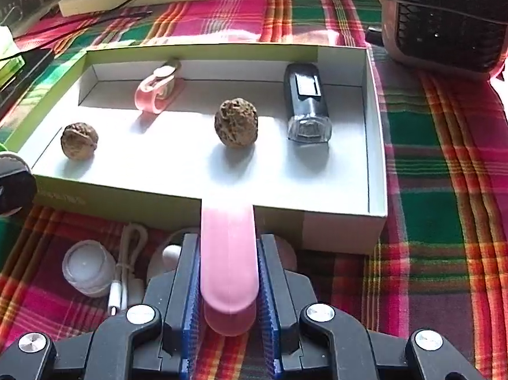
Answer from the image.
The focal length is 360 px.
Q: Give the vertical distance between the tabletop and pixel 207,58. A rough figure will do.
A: Measured up from the tabletop, pixel 207,58 is at 2 centimetres.
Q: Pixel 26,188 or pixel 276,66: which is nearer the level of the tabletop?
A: The one that's lower is pixel 276,66.
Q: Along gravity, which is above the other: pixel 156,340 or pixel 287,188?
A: Of pixel 156,340 and pixel 287,188, pixel 156,340 is higher.
